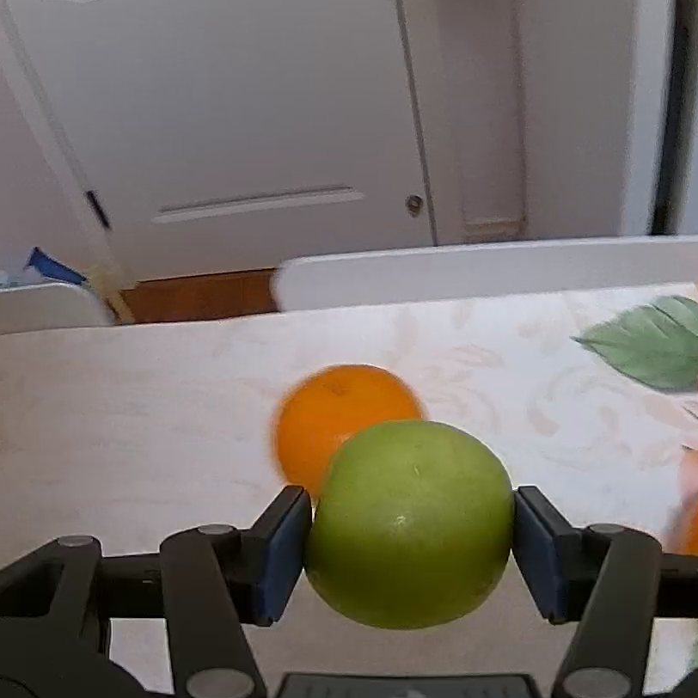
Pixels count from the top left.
(1) More than 0.02 m wide: is that true of the green apple at <408, 542>? Reply YES or NO.
Solution: YES
(2) What is the distance between the camera and the green apple at <408, 542>?
Solution: About 0.116 m.
(3) From this vantage point, how far off is the tangerine at <337, 403>?
Solution: Its depth is about 0.226 m.
